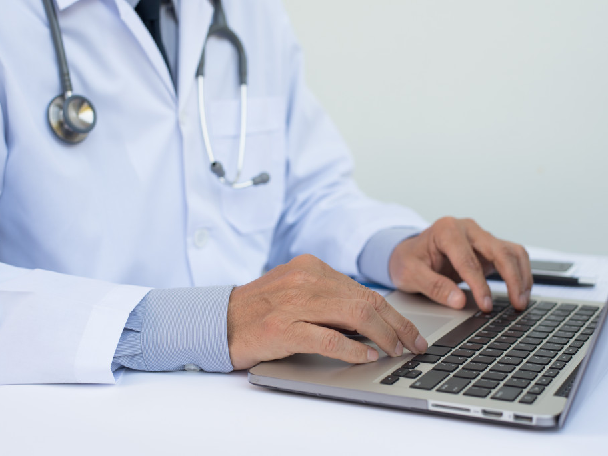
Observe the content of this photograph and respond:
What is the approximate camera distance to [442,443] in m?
0.48

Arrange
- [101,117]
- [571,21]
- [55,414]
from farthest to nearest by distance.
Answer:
[571,21] > [101,117] > [55,414]

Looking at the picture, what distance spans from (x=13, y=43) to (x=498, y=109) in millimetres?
1501

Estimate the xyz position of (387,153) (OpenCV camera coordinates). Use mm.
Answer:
(287, -257, 2103)

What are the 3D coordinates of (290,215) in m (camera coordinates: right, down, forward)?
(-0.03, -0.03, 1.32)

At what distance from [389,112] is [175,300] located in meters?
1.53

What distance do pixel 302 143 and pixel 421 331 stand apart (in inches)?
27.6

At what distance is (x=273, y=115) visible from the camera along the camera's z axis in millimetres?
1231

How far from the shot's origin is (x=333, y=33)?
6.89 feet

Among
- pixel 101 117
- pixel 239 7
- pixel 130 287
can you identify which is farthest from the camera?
pixel 239 7

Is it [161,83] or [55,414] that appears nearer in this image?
[55,414]

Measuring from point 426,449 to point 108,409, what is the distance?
291mm

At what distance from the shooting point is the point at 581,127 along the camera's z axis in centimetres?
186

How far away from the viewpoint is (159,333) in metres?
0.66

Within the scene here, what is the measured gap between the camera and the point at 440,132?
202 centimetres

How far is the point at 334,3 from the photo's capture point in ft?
6.83

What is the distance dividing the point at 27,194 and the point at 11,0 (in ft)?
0.86

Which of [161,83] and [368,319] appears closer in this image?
[368,319]

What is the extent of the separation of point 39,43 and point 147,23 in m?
0.24

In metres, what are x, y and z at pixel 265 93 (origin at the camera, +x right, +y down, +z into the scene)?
(-0.08, -0.27, 1.24)

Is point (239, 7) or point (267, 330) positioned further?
point (239, 7)

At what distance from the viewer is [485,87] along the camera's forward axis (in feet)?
6.34

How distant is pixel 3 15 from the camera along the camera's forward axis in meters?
0.82
